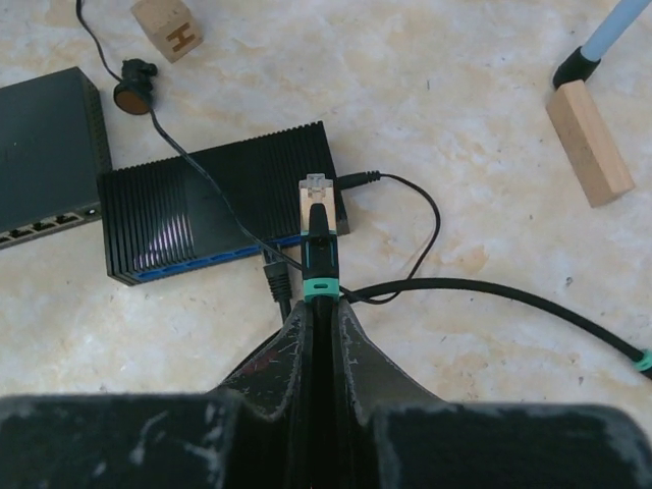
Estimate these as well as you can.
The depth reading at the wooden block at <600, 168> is 0.25 metres.
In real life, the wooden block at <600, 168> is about 0.08 metres long.
